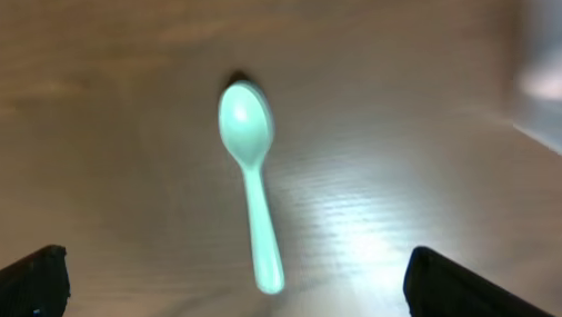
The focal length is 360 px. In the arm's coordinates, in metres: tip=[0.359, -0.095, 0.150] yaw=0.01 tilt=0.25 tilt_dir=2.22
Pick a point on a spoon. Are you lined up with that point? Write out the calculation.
Spoon: pixel (244, 111)
Where the gripper would land: (264, 133)
Gap right in the image ≈ -0.013 m
Gap up in the image ≈ 0.015 m
Image right, in the arm's axes = (cos(yaw), sin(yaw)) = (cos(0.01), sin(0.01)) = (1.000, 0.010)
Image up, in the arm's axes = (-sin(yaw), cos(yaw)) = (-0.010, 1.000)
Move = gap right × image right + gap up × image up = -0.013 × (1.000, 0.010) + 0.015 × (-0.010, 1.000) = (-0.013, 0.015) m
Goal = tip + move = (0.359, -0.095) + (-0.013, 0.015) = (0.346, -0.080) m
Length of the move = √((-0.013)² + 0.015²) = 0.01985 m
Lined up (within 0.02 m)? 0.01985 < 0.02, so yes
